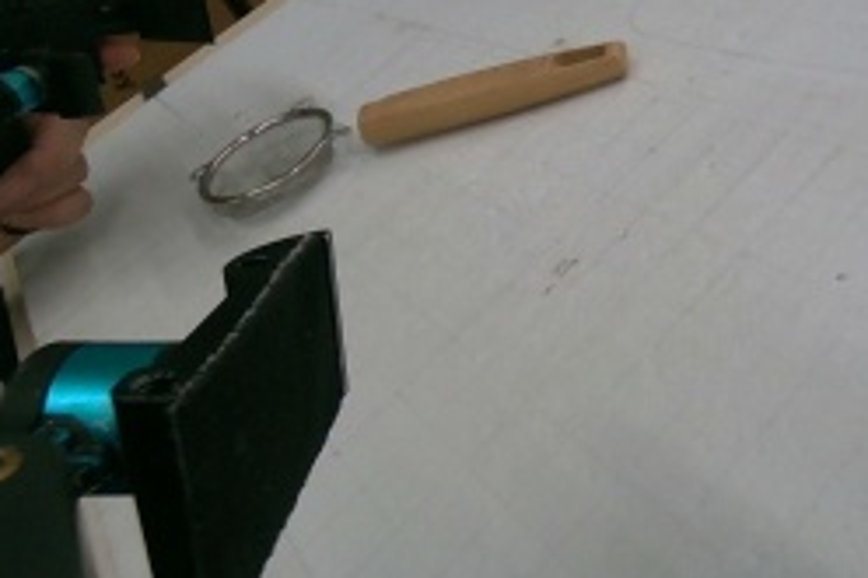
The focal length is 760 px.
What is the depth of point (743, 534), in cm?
16.1
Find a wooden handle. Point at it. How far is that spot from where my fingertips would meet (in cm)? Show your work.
Where the fingertips would meet: at (605, 289), depth: about 11.2 cm
Wooden handle: at (526, 82), depth: about 30.9 cm
Ahead = object depth - fingertip depth = 30.9 - 11.2 = 19.7 cm
Right of the fingertips: about -1.6 cm
Down from the fingertips: about -7.2 cm
Distance = sqrt(ahead^2 + right^2 + down^2) = sqrt(19.7^2 + (-1.6)^2 + (-7.2)^2) = 21.0 cm
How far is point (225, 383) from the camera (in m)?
0.072
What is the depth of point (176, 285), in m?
0.332
